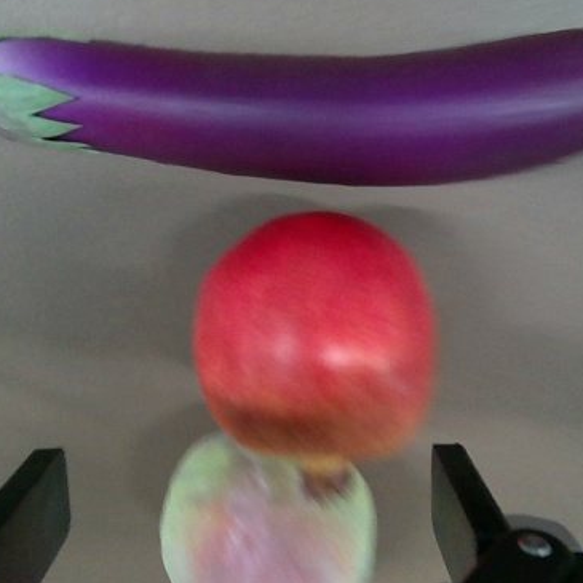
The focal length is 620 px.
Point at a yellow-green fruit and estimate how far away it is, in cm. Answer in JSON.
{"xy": [267, 527], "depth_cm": 20.3}
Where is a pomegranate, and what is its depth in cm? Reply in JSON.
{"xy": [317, 333], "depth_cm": 17.1}
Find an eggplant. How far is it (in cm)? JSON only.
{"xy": [304, 114], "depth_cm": 19.1}
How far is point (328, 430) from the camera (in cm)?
17.3
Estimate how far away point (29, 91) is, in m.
0.20
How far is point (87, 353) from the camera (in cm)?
25.9
